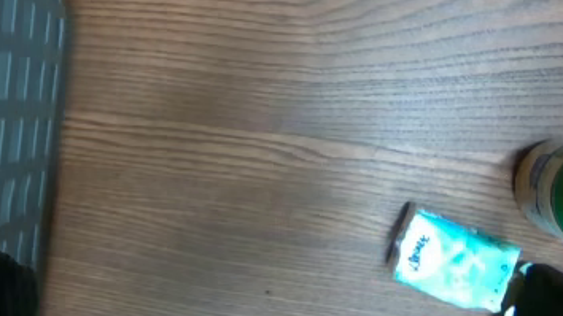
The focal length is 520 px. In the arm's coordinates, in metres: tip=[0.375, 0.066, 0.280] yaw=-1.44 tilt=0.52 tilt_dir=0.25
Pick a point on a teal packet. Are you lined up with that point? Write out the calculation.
Teal packet: pixel (450, 261)
Spot straight below the gripper: (295, 171)
Gap right in the image ≈ 0.104 m
Gap up in the image ≈ -0.057 m
Image right, in the arm's axes = (cos(yaw), sin(yaw)) = (cos(-1.44), sin(-1.44)) = (0.130, -0.991)
Image up, in the arm's axes = (-sin(yaw), cos(yaw)) = (0.991, 0.130)
Move = gap right × image right + gap up × image up = 0.104 × (0.130, -0.991) + (-0.057) × (0.991, 0.130) = (-0.043, -0.110) m
Goal = tip + move = (0.375, 0.066) + (-0.043, -0.110) = (0.332, -0.044) m
Length of the move = √((-0.043)² + (-0.110)²) = 0.118 m
Lined up (within 0.02 m)? 0.118 ≥ 0.02, so no
